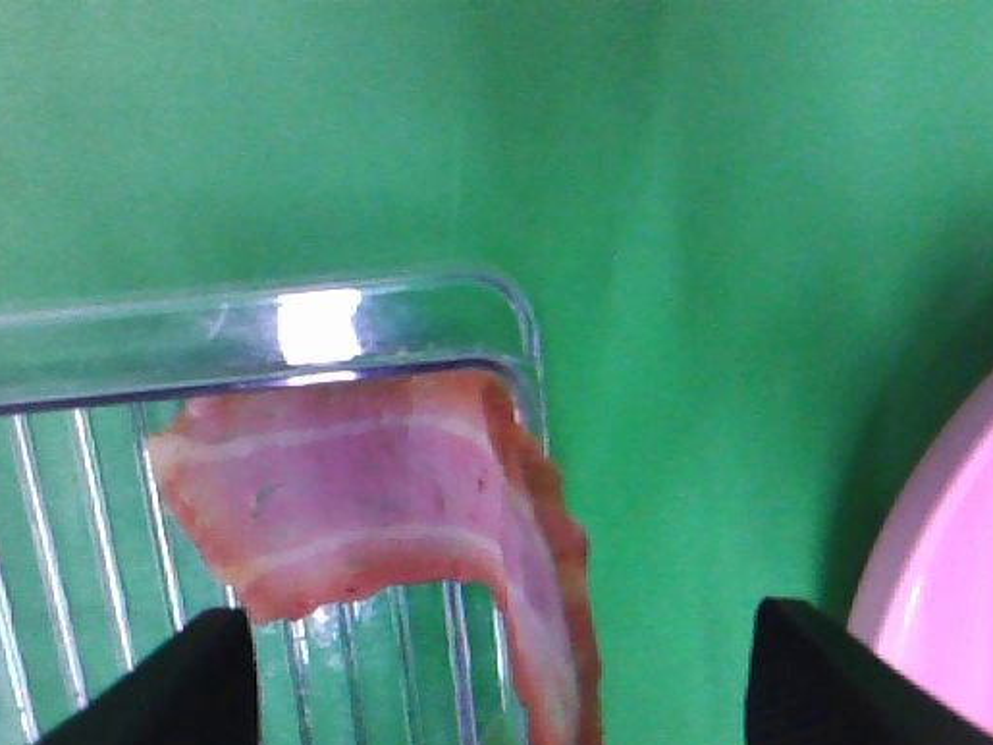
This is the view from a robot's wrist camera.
distance camera the bacon strip @ <321, 493>
Report lengths in inches. Answer: 7.1
What is the lateral distance, with direction, from the gripper tips to the bacon strip @ <321, 493>? Report lengths in inches. Use signs: + is right. Answer: -1.3
